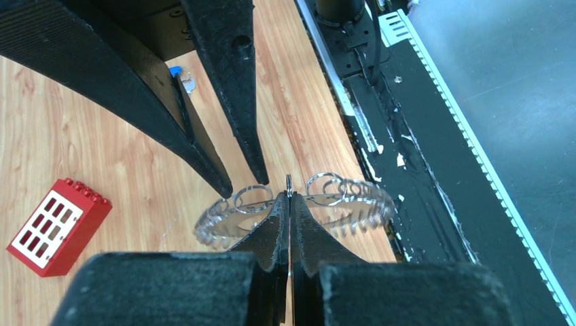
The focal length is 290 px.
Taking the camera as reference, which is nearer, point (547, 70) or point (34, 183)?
point (547, 70)

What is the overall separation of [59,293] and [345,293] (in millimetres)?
447

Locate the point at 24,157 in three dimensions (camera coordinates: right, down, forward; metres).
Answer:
(-0.379, -0.012, 0.409)

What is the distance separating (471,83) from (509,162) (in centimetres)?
10.5

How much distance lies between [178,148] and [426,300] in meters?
0.110

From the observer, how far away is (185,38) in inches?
5.22

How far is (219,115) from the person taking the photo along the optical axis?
0.389 meters

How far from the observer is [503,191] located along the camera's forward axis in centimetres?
31.8

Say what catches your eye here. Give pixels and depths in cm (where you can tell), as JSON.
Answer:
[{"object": "small metal key", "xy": [188, 84]}, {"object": "keyring", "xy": [353, 204]}, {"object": "red block", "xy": [58, 227], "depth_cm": 33.5}, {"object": "blue-headed key", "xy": [175, 70]}]

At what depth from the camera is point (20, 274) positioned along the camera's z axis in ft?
1.182

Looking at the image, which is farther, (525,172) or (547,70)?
(547,70)

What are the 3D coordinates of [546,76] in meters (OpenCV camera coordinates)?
(0.305, -0.108, 0.349)

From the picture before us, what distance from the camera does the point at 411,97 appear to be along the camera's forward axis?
0.360 meters

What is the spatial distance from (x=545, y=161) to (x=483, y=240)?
117 mm

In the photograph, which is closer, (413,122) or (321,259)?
(321,259)

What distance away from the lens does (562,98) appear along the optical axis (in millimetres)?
339

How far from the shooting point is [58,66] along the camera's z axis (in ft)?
0.253

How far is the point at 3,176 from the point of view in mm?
403
